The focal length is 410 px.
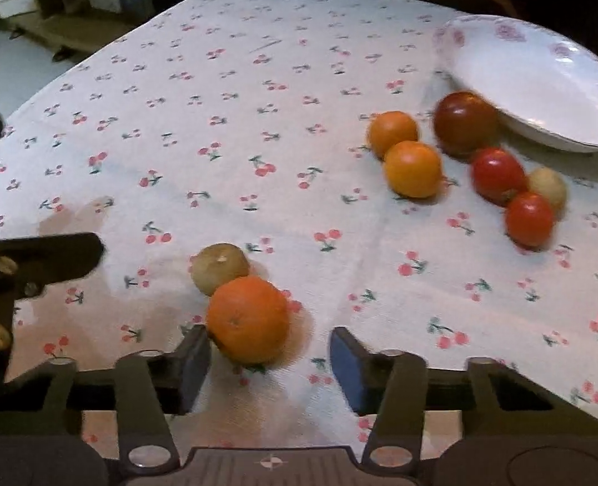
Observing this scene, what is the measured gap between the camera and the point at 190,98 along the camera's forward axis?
0.938ft

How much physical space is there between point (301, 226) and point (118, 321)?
0.105 metres

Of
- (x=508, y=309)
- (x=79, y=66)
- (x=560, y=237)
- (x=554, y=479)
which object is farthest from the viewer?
(x=79, y=66)

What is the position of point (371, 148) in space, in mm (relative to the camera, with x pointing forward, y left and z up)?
(240, -44, 57)

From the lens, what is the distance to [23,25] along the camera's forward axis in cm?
77.4

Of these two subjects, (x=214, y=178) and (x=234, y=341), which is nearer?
(x=234, y=341)

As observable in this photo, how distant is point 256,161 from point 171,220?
0.210 ft

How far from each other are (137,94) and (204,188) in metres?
0.127

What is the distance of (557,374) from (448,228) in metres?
0.097

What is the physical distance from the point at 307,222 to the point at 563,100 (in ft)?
0.808

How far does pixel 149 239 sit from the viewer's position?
210 mm

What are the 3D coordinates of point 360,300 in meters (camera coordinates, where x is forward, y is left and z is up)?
(0.189, -0.028, -0.027)

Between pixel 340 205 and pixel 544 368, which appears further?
pixel 340 205

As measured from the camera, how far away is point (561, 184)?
0.200 meters

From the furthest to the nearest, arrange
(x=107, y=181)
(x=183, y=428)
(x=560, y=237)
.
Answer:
(x=107, y=181), (x=560, y=237), (x=183, y=428)

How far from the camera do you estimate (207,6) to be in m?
0.387

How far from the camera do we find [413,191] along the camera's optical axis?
0.216 metres

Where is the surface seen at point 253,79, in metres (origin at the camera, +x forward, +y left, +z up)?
(0.298, 0.034, 0.126)

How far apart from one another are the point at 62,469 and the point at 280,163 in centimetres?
21.5

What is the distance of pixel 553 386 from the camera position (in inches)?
6.11

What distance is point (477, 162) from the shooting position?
217mm

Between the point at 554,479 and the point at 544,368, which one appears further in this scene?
the point at 544,368

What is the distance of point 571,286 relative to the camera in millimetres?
186
